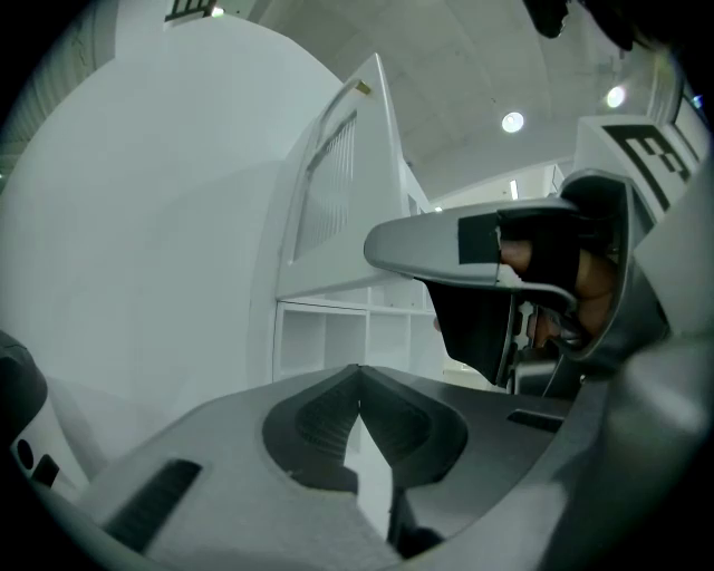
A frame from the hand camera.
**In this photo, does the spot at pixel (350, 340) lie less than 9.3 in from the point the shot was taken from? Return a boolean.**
False

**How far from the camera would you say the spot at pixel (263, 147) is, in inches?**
~21.2 in.

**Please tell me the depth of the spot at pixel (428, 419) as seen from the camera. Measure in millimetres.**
~53 mm.

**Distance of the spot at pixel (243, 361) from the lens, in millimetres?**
~441 mm.

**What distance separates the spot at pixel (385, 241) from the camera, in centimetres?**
~8.9 cm.

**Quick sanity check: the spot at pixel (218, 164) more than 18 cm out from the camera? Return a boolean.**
True

